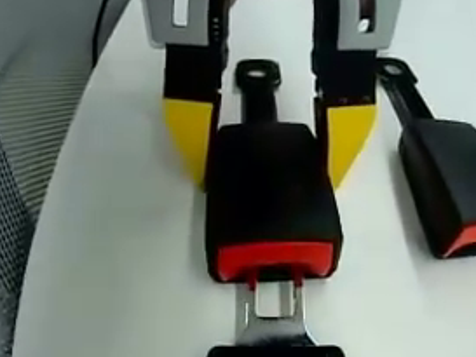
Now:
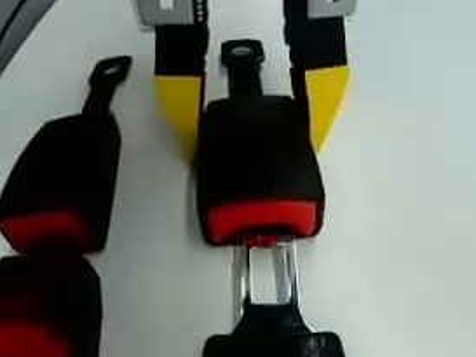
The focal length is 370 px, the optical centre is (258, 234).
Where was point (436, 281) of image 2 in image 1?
out of view
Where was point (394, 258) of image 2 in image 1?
out of view
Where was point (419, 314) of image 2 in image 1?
out of view
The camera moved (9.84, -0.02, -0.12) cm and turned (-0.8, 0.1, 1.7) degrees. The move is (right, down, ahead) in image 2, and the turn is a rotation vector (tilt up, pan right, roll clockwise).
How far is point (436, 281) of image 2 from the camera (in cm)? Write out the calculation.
In image 1: out of view, so can't triangulate
Depth by eye ≈ 15.4 cm
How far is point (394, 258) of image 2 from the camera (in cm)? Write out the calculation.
In image 1: out of view, so can't triangulate
Depth by eye ≈ 16.0 cm
